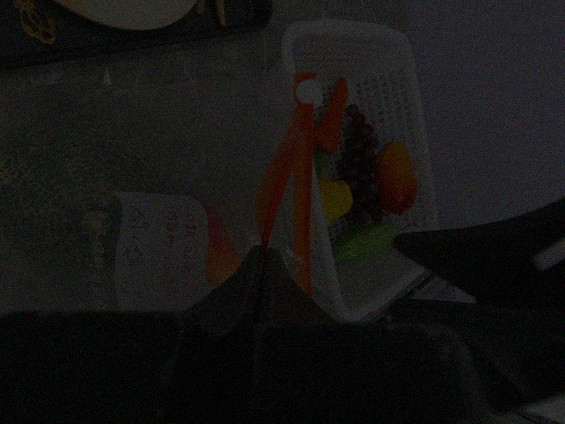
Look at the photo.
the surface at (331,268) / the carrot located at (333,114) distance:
0.231 metres
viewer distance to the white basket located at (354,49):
0.464 metres
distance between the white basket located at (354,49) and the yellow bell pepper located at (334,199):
0.205 metres
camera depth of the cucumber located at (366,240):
0.523 metres
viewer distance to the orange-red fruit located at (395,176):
0.496 metres
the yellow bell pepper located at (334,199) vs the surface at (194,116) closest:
the surface at (194,116)
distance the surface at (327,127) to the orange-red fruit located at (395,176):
0.119 metres
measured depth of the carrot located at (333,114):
0.498 metres
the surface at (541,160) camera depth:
0.629 metres
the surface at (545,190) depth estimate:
0.636 metres
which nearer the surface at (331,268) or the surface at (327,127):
the surface at (331,268)
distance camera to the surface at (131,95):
0.352 metres
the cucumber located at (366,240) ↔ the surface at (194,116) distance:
0.302 metres
